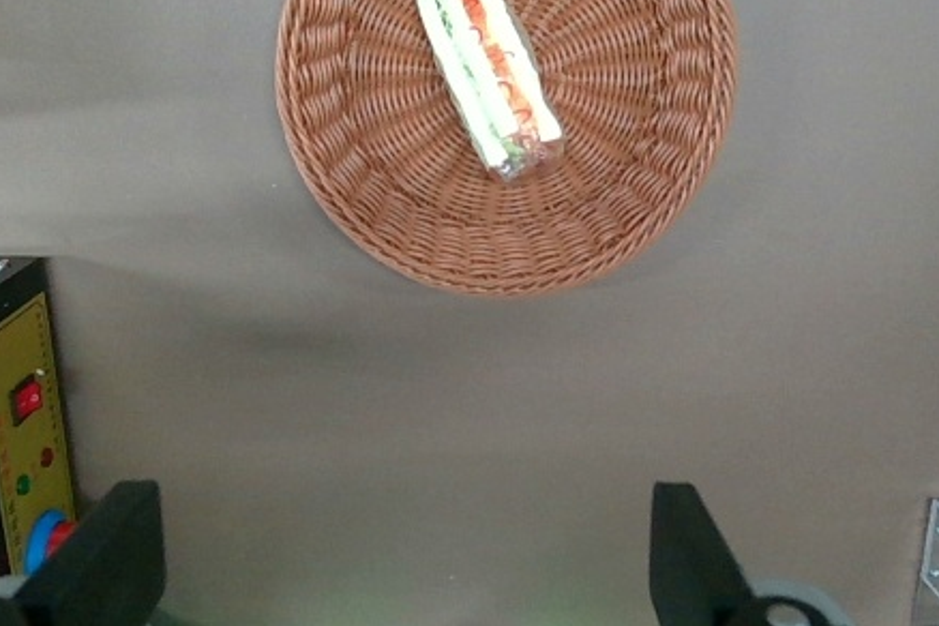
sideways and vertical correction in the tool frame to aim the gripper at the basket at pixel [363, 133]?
Left by 6.3 centimeters and up by 4.9 centimeters.

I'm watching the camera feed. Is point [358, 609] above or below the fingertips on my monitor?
Below.

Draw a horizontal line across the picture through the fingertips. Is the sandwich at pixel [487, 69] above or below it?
Above.

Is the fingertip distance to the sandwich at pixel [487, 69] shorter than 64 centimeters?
Yes.

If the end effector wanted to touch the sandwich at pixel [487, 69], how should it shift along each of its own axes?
Right by 2.1 centimeters, up by 9.0 centimeters and forward by 34.0 centimeters.

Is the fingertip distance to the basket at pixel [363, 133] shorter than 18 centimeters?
No.

